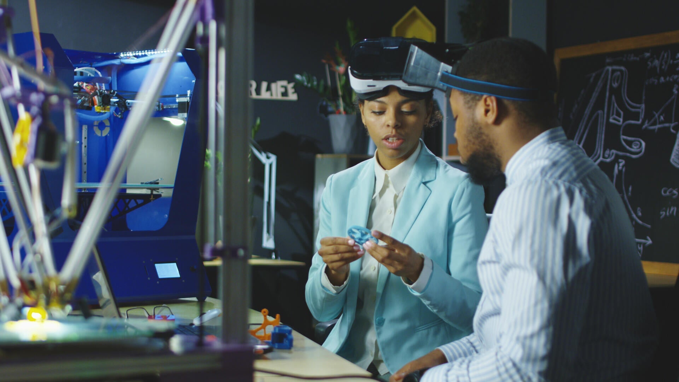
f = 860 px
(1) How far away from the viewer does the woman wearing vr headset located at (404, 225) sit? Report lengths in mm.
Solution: 2050 mm
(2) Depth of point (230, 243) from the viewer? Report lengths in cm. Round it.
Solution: 123 cm
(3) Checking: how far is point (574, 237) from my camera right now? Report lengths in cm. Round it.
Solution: 148 cm
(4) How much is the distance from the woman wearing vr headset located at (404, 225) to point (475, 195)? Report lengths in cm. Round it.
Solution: 18 cm
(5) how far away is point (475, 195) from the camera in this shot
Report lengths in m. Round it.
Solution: 2.04 m
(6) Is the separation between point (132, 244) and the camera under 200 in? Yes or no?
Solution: yes
